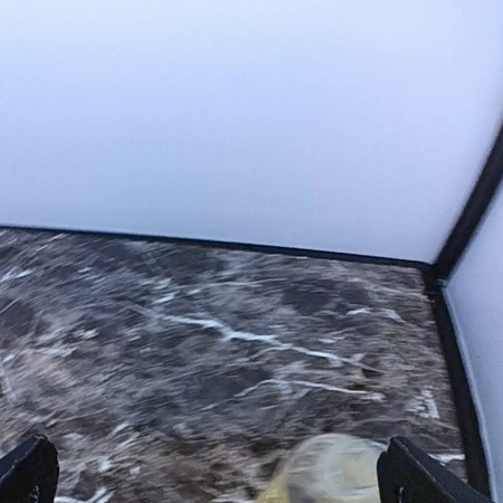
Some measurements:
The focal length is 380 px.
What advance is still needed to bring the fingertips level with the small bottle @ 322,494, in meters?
0.045 m
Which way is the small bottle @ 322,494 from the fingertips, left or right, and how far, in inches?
right: 2.2 in
